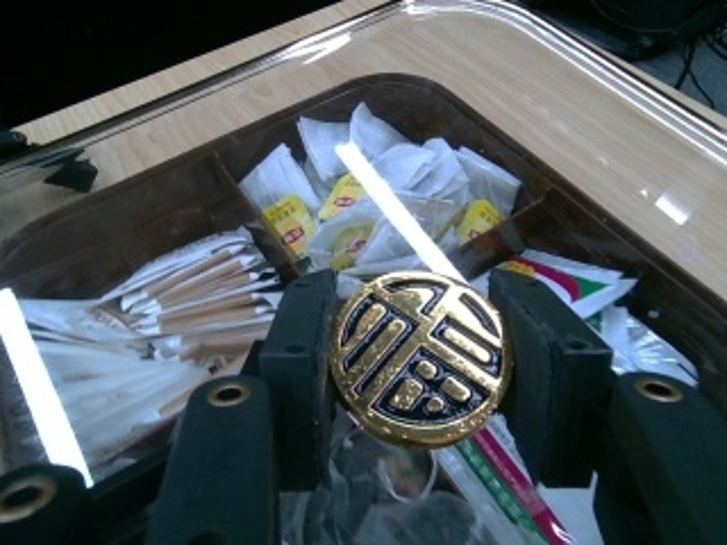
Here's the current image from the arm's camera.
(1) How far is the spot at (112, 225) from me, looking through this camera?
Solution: About 25.4 centimeters
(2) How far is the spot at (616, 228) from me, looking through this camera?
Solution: About 21.4 centimeters
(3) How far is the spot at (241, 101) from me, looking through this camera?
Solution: About 38.9 centimeters
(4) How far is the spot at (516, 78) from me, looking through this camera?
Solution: About 38.2 centimeters
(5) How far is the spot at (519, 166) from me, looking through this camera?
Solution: About 24.9 centimeters
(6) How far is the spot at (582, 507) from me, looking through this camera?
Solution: About 16.2 centimeters
